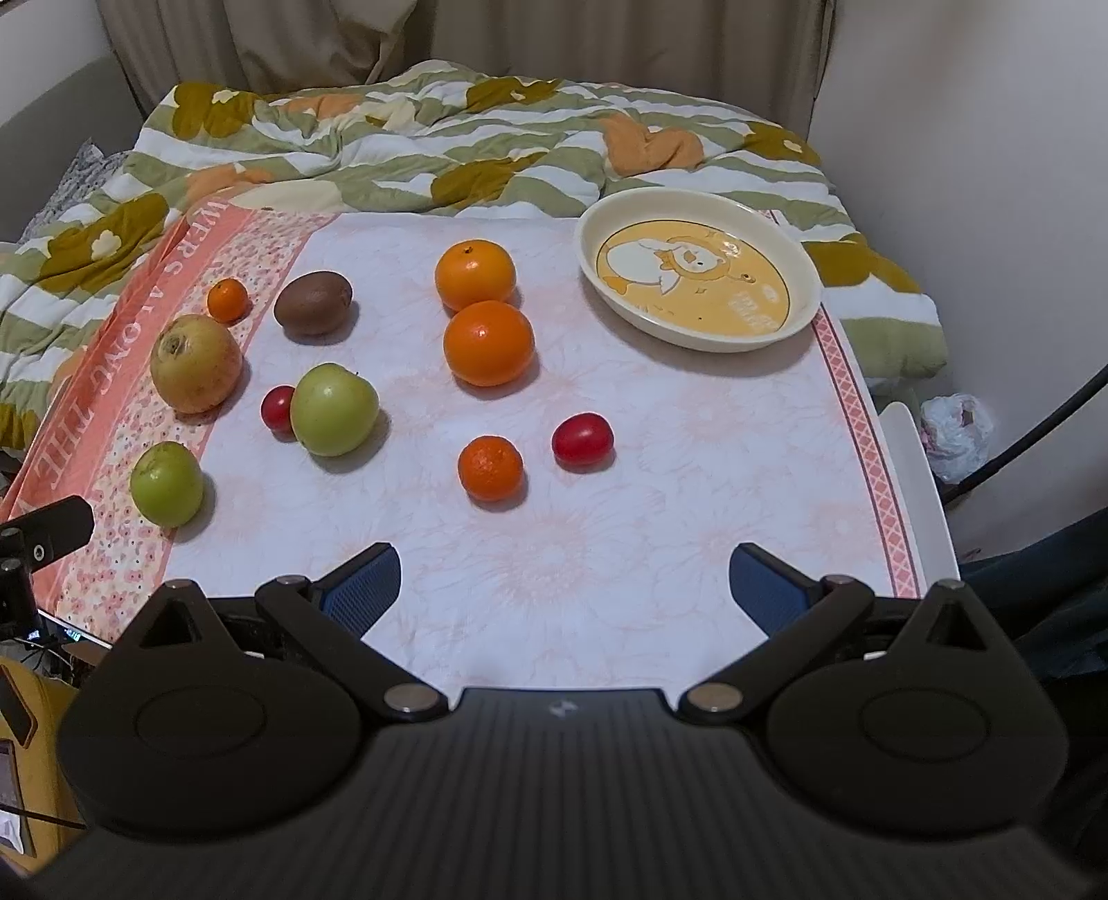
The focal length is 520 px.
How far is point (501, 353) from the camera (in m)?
0.31
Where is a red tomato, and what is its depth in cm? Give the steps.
Location: (582, 439)
Opposite edges: (553, 450), (611, 431)
Size in pixels = √((611 − 553)² + (450 − 431)²) = 61 px
True size ≈ 3.5 cm
Distance from the camera = focal length × true size ÷ size in pixels = 520 × 3.5 ÷ 61 = 29.8 cm
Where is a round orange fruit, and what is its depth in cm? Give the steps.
Location: (475, 270)
Opposite edges: (435, 281), (514, 265)
Size in pixels = √((514 − 435)² + (281 − 265)²) = 81 px
True size ≈ 5.8 cm
Distance from the camera = focal length × true size ÷ size in pixels = 520 × 5.8 ÷ 81 = 37.2 cm
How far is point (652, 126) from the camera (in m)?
0.98
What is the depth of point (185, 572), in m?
0.25
